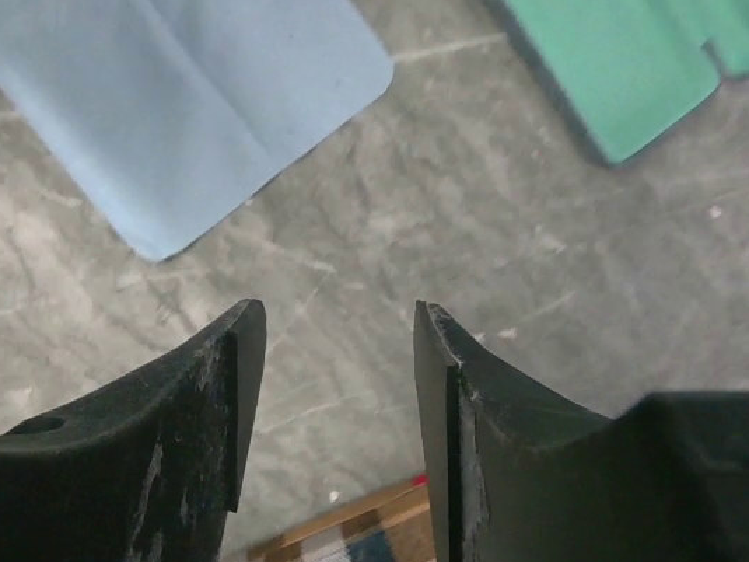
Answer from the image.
- Robot self-check: advance 100 mm in gripper direction; still short of the light-blue cloth at (167, 34)?
- Yes
- is the light-blue cloth at (167, 34) on the gripper's right side
- No
- How far are you from the plaid case at (370, 543)? Measure from the fingertips. No need to be exact.
- 134 mm
